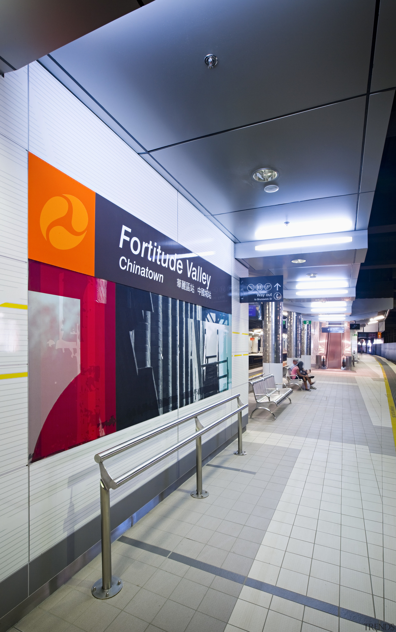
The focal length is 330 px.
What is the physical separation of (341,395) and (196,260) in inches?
335

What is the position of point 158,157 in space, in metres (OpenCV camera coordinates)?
(-0.38, -1.51, 3.17)

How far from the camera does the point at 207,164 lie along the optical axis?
10.7 feet

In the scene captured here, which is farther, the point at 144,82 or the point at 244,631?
the point at 144,82

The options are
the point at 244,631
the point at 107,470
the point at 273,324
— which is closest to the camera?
the point at 244,631

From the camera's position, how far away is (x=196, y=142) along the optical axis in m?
2.88

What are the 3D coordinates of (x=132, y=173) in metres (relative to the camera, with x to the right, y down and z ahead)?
(-0.60, -1.30, 3.05)

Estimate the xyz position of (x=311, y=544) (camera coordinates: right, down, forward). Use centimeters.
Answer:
(93, 185, 271)

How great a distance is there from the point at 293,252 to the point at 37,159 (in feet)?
14.0

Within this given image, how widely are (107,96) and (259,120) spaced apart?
1142 mm

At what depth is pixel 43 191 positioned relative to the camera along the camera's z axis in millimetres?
2088

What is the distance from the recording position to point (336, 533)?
287cm

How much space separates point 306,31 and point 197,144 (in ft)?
4.09

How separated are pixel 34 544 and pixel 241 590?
53.0 inches

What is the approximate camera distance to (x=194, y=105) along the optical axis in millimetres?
2416

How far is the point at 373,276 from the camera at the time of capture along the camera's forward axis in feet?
46.0

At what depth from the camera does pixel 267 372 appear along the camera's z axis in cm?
1102

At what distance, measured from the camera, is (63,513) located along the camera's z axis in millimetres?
2213

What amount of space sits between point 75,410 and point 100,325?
64 centimetres

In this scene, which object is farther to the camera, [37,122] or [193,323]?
[193,323]

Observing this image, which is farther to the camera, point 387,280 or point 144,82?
point 387,280

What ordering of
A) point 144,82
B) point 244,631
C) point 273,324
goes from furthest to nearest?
point 273,324 > point 144,82 > point 244,631

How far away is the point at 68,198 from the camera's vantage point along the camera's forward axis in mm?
2271
